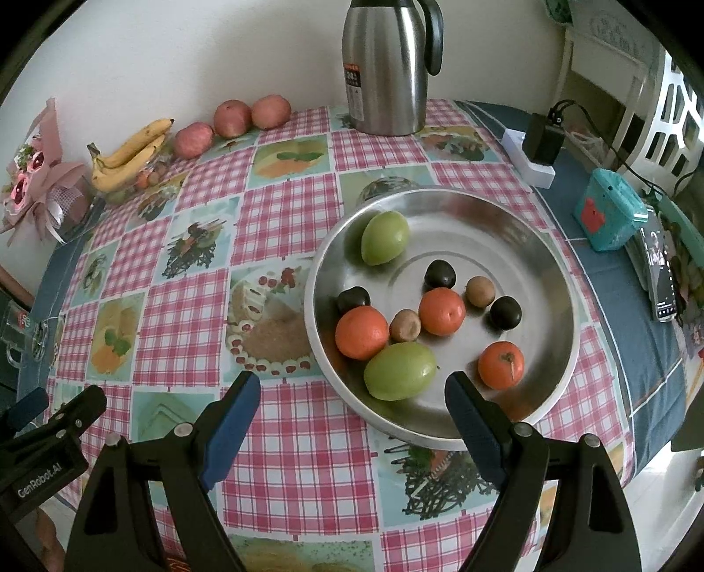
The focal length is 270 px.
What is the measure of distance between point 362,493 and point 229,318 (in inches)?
7.54

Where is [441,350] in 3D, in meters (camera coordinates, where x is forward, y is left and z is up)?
(0.207, -0.073, -0.039)

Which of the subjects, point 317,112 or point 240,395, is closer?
point 240,395

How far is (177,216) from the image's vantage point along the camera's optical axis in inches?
12.62

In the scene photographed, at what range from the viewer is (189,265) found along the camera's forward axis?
0.275 m

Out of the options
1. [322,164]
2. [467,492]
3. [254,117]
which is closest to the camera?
[467,492]

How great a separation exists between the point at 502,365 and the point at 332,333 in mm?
129

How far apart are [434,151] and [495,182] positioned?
0.097 metres

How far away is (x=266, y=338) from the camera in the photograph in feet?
0.743

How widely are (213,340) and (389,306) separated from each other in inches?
6.54

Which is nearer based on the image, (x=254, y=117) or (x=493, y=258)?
(x=493, y=258)

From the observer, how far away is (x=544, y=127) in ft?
0.708

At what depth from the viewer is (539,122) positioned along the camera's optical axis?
223 mm

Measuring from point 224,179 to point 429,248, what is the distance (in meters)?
0.308

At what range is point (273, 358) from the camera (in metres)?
0.217

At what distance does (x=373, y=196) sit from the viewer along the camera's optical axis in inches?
11.47

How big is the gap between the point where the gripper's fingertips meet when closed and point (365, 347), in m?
0.056

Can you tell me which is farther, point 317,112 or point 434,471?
point 317,112

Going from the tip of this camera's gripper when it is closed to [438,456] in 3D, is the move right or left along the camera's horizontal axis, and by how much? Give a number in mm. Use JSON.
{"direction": "right", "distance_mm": 63}

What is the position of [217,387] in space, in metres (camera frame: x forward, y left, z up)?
(0.208, 0.117, -0.075)

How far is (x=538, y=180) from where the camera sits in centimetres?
27.9

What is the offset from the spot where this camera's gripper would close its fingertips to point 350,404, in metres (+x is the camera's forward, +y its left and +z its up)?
(0.035, 0.001, -0.029)

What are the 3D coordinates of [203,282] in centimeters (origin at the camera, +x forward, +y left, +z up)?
(26.1, 15.9, 2.2)

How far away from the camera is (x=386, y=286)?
237 mm

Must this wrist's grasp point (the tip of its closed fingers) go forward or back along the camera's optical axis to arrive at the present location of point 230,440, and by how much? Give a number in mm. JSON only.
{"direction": "back", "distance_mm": 52}

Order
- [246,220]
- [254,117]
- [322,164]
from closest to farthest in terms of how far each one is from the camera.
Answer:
[246,220] < [322,164] < [254,117]

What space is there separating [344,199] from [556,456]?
29.8 cm
